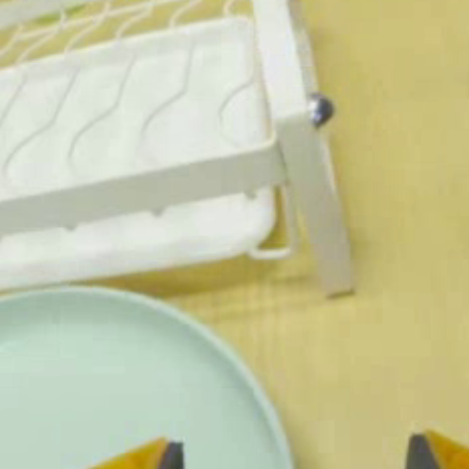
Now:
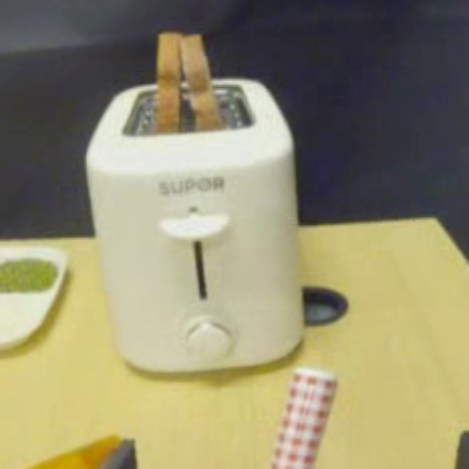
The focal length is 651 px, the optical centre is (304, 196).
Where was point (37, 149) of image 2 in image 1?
out of view
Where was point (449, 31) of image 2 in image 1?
out of view
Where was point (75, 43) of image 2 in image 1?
out of view
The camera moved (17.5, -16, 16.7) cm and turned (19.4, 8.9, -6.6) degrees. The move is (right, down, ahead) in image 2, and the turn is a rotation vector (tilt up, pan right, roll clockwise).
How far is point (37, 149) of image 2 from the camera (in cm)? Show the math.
Match in image 1: out of view, so can't triangulate
Depth by eye ≈ 65.9 cm
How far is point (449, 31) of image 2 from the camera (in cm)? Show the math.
Match in image 1: out of view, so can't triangulate
Depth by eye ≈ 68.0 cm
